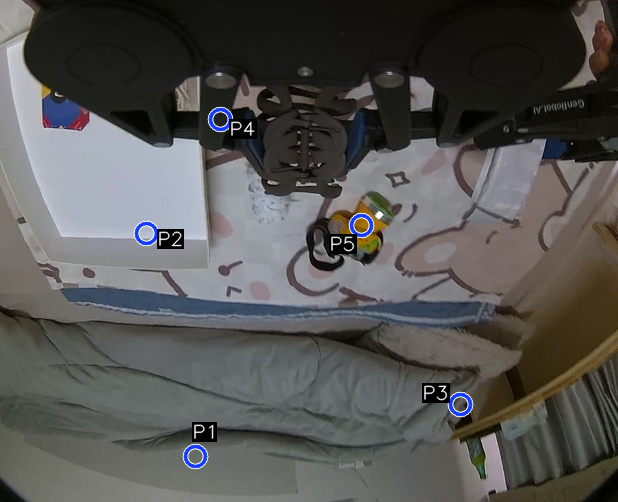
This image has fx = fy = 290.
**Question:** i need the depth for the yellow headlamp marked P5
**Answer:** 38 centimetres.

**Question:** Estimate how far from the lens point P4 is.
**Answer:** 7 centimetres.

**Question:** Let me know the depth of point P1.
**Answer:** 76 centimetres.

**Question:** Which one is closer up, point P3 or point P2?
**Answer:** Point P2.

